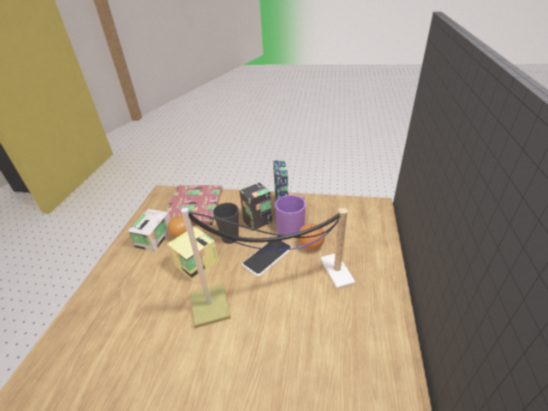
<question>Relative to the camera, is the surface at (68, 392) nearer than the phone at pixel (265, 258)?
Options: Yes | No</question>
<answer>Yes</answer>
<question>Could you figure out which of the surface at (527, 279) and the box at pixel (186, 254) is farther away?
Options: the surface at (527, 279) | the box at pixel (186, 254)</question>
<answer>the box at pixel (186, 254)</answer>
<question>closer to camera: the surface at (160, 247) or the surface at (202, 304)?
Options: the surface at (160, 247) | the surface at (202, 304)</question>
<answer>the surface at (202, 304)</answer>
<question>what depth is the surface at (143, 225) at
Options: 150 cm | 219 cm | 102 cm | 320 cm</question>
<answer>102 cm</answer>
